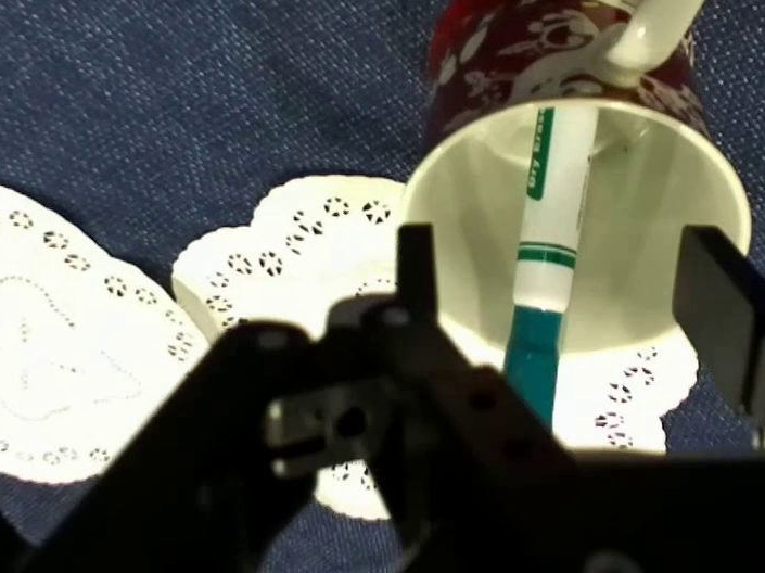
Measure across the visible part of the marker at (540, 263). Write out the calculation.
Physical size ≈ 1.6 cm
Opposite edges: (517, 260), (574, 269)
Size in the image = √((574 − 517)² + (269 − 260)²) = 58 px
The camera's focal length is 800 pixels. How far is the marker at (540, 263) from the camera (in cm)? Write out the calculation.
Distance from the camera = focal length × physical size / size in the image = 800 × 1.6 / 58 = 22.1 cm
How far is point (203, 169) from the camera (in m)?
0.32
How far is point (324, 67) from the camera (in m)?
0.29
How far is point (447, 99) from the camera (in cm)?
21.6
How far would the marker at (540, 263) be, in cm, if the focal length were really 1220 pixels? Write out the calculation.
Distance from the camera = focal length × physical size / size in the image = 1220 × 1.6 / 58 = 33.7 cm
